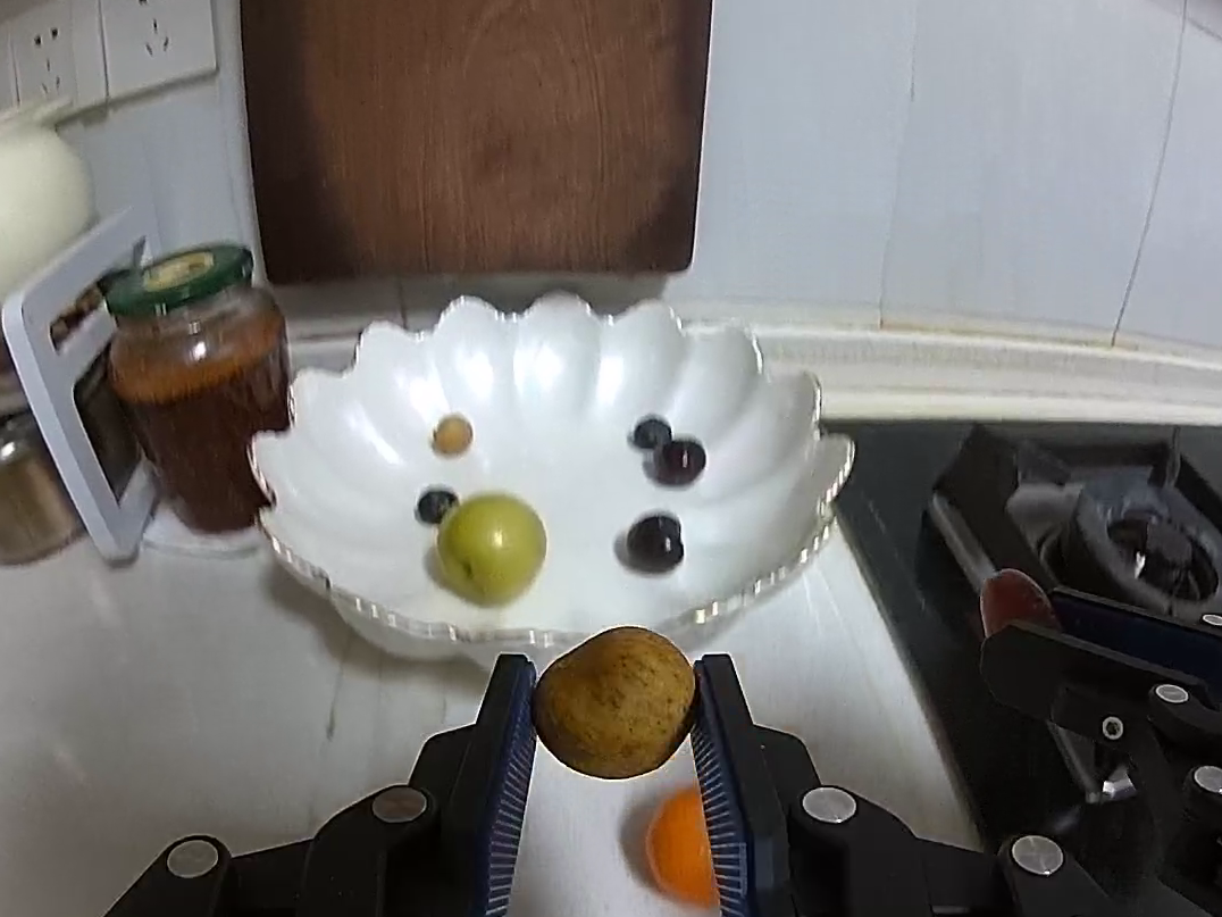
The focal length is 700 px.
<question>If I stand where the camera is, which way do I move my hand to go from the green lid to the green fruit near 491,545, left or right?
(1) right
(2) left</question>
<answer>1</answer>
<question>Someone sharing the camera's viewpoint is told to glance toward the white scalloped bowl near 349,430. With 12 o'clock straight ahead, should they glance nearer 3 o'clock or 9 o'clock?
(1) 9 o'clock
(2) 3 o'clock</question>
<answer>1</answer>
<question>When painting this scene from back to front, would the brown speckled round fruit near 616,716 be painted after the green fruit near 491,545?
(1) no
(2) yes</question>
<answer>2</answer>
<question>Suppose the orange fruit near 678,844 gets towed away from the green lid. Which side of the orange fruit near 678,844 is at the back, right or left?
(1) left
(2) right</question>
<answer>1</answer>
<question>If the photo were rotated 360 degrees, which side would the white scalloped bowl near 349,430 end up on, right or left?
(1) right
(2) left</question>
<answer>2</answer>
